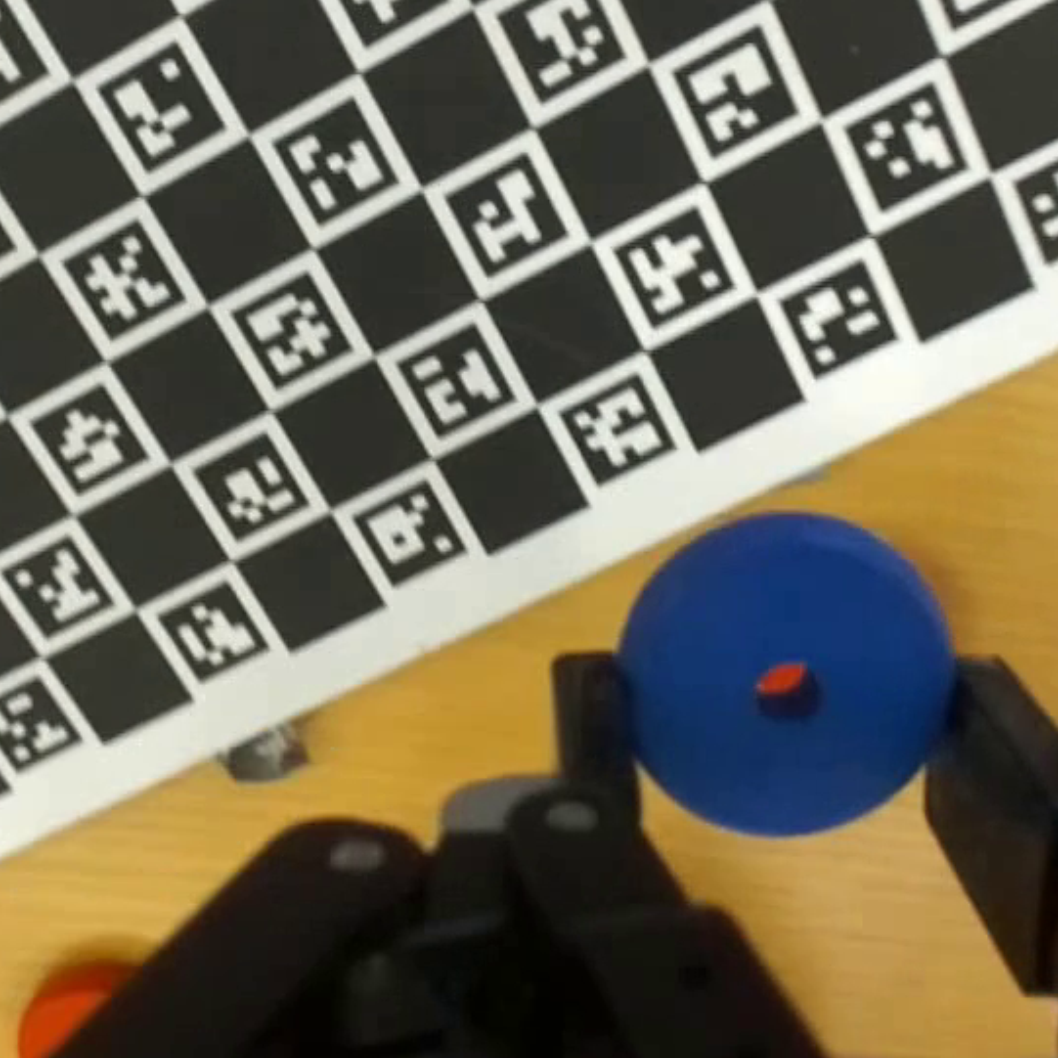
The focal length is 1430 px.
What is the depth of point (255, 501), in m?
0.246
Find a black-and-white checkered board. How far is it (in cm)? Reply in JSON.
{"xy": [409, 198], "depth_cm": 22.8}
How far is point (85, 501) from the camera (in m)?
0.247
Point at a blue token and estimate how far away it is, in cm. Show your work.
Location: (783, 634)
Endpoints: (757, 516), (821, 831)
Span in pixels = √((821 − 757)² + (831 − 516)²) = 321 px
Actual span ≈ 3.8 cm
Distance from the camera = focal length × actual span ÷ span in pixels = 1430 × 3.8 ÷ 321 = 16.9 cm
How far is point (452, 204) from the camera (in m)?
0.228
